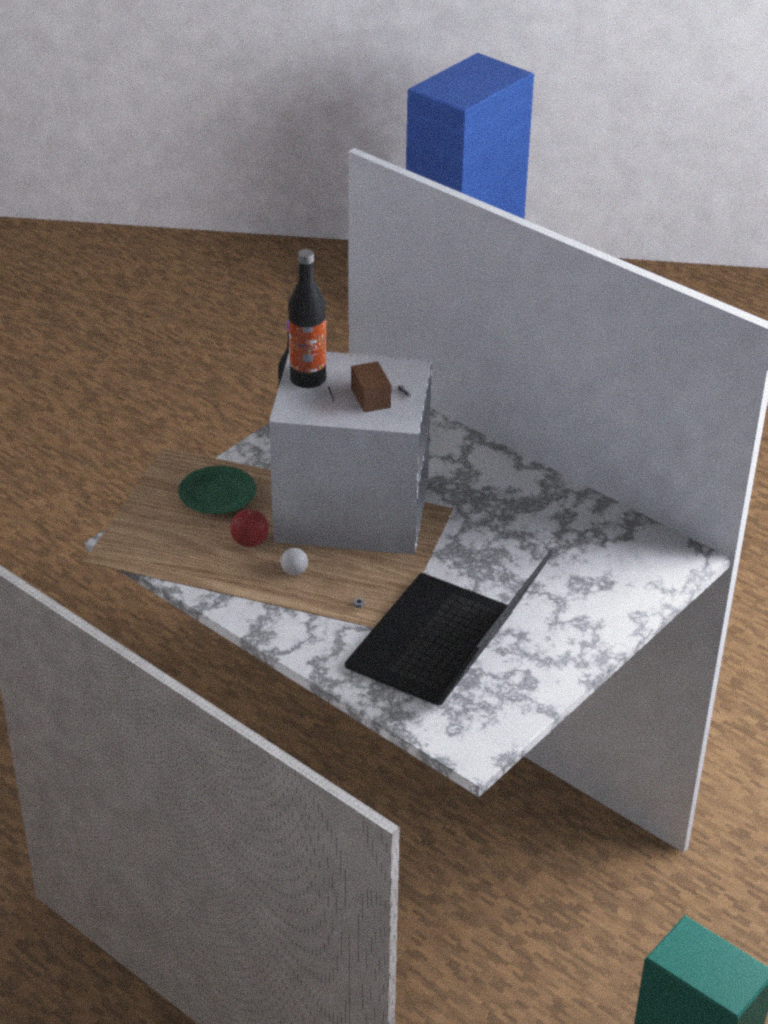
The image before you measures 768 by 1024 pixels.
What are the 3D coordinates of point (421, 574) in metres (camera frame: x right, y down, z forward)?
(0.078, 0.130, 3.787)

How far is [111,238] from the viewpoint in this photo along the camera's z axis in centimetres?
668.0

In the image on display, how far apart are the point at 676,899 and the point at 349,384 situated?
1.52 meters

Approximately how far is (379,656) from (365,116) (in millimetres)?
3240

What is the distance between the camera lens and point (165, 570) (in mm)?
3807

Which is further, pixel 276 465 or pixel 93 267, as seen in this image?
pixel 93 267

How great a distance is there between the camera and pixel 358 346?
4338 millimetres

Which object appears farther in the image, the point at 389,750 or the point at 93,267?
the point at 93,267

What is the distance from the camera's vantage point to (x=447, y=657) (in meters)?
3.59

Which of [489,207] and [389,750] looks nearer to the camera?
[489,207]

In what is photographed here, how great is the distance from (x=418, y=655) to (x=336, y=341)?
2724 mm

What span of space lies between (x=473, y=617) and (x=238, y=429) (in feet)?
7.35

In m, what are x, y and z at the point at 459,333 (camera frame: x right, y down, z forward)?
(0.169, -0.400, 4.082)

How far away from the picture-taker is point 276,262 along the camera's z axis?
258.37 inches

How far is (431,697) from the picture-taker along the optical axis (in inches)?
138.11

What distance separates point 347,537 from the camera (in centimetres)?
384.8

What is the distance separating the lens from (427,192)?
393.3 centimetres
